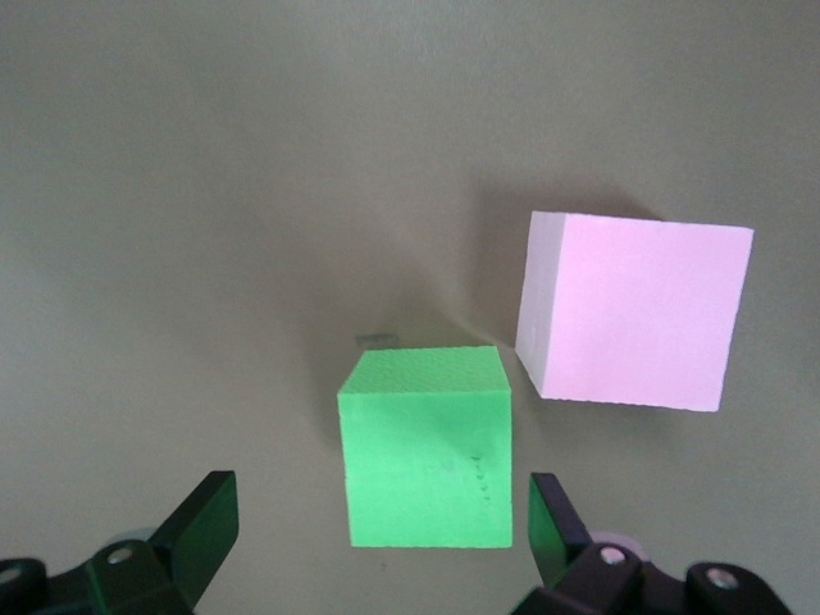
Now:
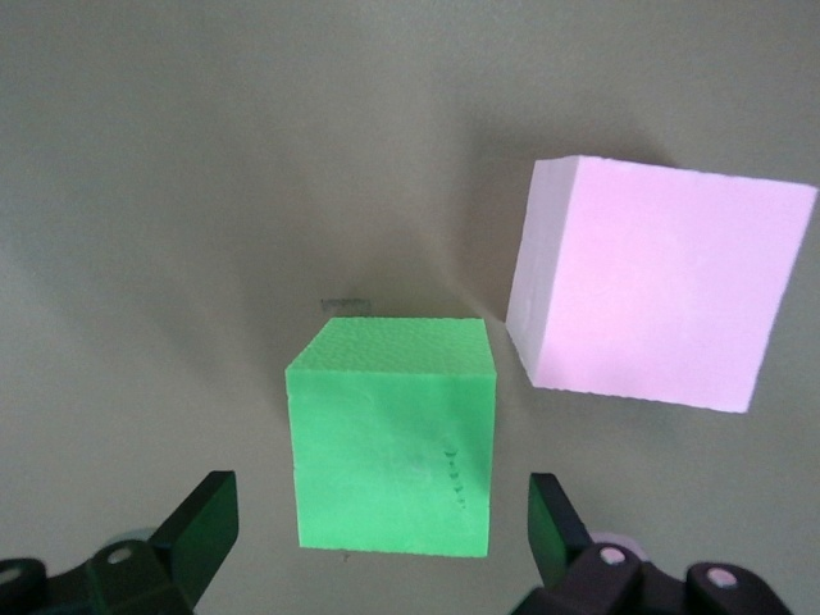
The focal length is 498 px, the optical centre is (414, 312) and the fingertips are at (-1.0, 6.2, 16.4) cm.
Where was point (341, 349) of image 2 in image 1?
[379, 375]
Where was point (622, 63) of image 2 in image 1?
[598, 130]
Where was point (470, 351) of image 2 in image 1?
[487, 372]
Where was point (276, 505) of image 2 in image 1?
[322, 512]
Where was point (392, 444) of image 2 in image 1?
[427, 452]
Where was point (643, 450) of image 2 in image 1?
[641, 451]
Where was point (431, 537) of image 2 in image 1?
[463, 532]
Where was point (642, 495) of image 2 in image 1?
[642, 492]
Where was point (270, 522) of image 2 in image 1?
[321, 524]
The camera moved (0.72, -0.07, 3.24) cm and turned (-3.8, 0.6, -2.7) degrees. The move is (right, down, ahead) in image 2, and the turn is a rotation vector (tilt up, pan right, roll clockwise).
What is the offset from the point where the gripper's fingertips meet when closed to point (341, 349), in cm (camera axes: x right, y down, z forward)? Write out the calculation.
In image 1: (379, 375)
Lens distortion: small
With the camera's turn undone = (379, 375) rotated by (3.8, -0.6, 2.7) degrees = (372, 340)
Shift in x = 372 - 341 = 31 px
Pixels from centre = 372 - 414 = -42 px
Depth = (focal length × move right - pixels from centre × move ahead) / shift = (498 × 0.72 - (-42) × 3.24) / 31 = (358.56 - (-136.08)) / 31 = 494.64 / 31 = 16.0 cm
Right of the camera = (x - centre x) × depth / focal length = (341 - 414) × 16.0 / 498 = -2.3 cm
Down from the camera = (y - centre y) × depth / focal length = (349 - 312) × 16.0 / 498 = 1.2 cm
From the fingertips = (right, down, depth) - fingertips = (-2.3, 1.2, 16.0) - (-1.0, 6.2, 16.4) = (-1.3, -5.0, -0.4) cm
Between the fingers? no
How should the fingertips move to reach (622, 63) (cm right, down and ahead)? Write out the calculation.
In image 1: (598, 130)
Lens distortion: small
With the camera's turn undone = (598, 130) rotated by (3.8, -0.6, 2.7) degrees = (606, 101)
Shift in y = 101 - 63 = 38 px
Pixels from centre = 101 - 312 = -211 px
Depth = (focal length × move down - pixels from centre × move ahead) / shift = (498 × (-0.07) - (-211) × 3.24) / 38 = (-34.86 - (-683.64)) / 38 = 648.78 / 38 = 17.1 cm
Right of the camera ≈ 7.2 cm
Down from the camera ≈ -8.7 cm
From the fingertips = (right, down, depth) - fingertips = (7.2, -8.7, 17.1) - (-1.0, 6.2, 16.4) = (8.2, -14.9, 0.7) cm
Between the fingers? no
